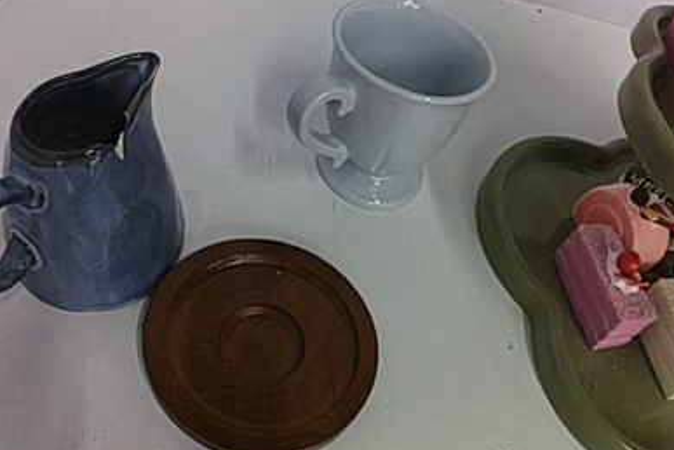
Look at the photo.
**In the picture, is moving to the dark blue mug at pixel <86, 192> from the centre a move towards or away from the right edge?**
Away from

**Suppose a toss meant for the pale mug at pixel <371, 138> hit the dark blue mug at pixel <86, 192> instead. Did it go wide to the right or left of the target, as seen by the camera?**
Left

